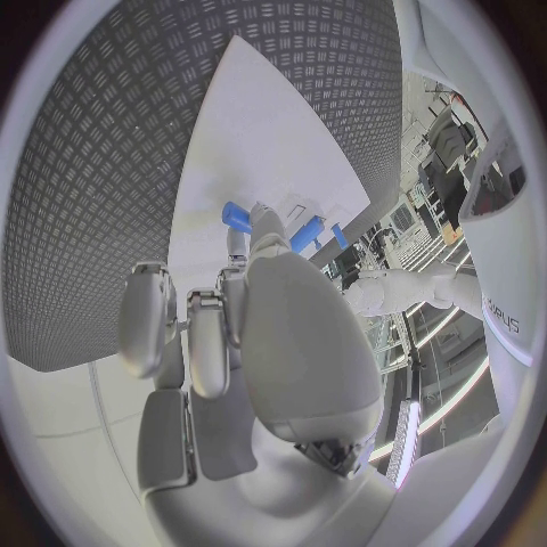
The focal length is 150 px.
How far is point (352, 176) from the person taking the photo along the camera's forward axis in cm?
18.5

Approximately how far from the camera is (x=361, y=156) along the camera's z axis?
0.157 m

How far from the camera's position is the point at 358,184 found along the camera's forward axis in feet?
0.688

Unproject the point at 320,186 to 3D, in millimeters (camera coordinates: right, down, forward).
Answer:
(64, -84, 170)

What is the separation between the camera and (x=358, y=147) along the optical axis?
140 mm

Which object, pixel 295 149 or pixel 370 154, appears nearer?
pixel 295 149

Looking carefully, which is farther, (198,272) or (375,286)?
(375,286)

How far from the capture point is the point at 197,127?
6.8 centimetres

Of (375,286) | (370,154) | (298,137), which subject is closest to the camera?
(298,137)

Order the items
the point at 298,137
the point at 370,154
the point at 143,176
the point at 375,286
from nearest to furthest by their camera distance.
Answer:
the point at 143,176 < the point at 298,137 < the point at 370,154 < the point at 375,286

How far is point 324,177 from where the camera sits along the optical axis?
0.522ft

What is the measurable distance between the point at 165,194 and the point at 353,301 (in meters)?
0.435

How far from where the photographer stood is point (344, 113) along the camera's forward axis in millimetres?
98

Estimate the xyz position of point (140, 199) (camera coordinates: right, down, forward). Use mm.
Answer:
(-92, -41, 82)

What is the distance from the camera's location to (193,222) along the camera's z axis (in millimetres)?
121

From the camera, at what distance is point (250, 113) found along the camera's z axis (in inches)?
2.97

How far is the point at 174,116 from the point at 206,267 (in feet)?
0.469

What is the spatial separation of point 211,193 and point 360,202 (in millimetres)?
300

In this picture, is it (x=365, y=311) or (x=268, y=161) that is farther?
(x=365, y=311)

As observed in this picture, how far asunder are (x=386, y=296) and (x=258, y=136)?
1.503 ft

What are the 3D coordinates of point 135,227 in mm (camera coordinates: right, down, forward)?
(-109, -29, 94)

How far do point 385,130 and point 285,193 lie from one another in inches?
6.04

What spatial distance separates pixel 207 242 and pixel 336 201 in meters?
0.197
